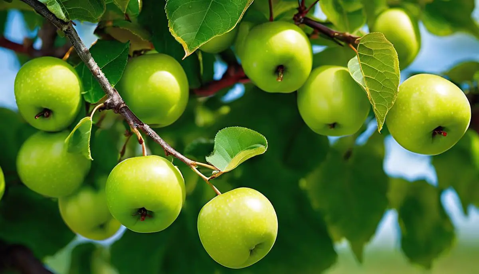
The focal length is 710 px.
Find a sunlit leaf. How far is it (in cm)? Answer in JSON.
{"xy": [377, 72], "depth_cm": 56.8}
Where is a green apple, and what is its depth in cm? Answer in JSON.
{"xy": [428, 115], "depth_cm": 58.0}
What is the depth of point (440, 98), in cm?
58.2
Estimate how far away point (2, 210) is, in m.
0.751
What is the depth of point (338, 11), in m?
0.669
